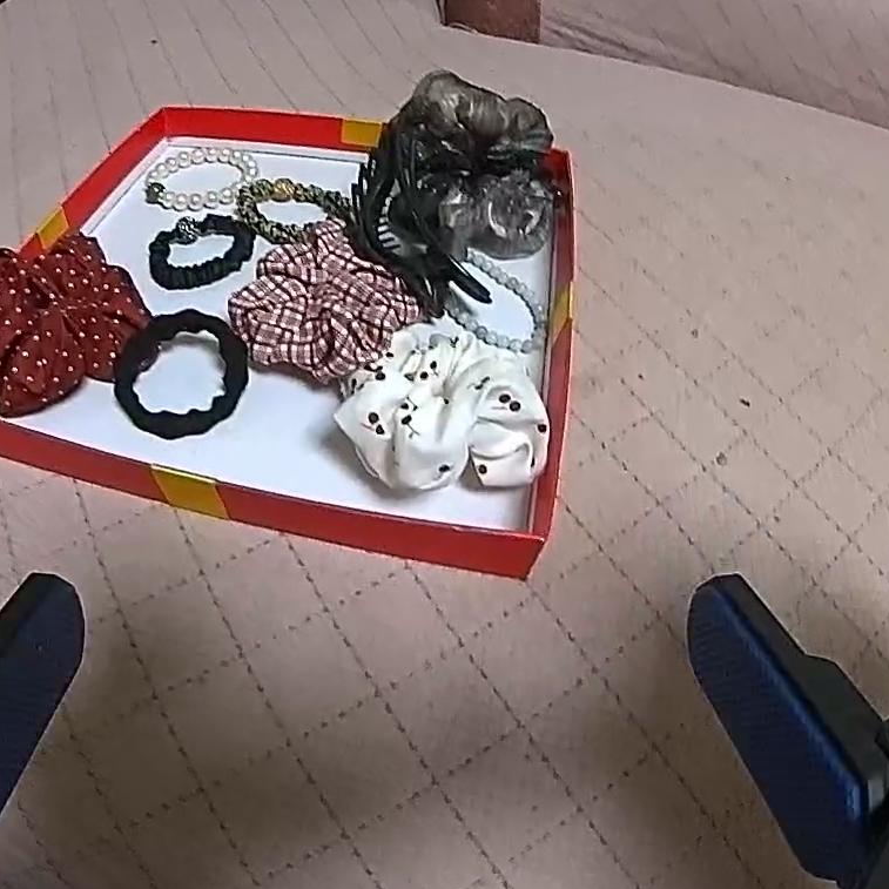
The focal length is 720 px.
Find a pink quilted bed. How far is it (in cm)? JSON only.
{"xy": [806, 316], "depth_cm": 35.7}
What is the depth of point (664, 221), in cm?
40.9
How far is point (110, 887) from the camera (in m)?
0.172
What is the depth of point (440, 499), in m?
0.269
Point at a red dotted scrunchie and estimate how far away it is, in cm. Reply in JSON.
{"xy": [48, 324], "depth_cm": 27.7}
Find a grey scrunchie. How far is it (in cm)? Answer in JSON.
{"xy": [477, 163], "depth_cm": 37.2}
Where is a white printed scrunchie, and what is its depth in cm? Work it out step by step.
Position in the image: (448, 424)
Opposite edges: (334, 415), (540, 398)
Span in the image = √((540 - 334)² + (415 - 398)²) = 207 px
Physical span ≈ 7.1 cm
Depth = focal length · physical span / span in the image = 720 · 7.1 / 207 = 24.7 cm
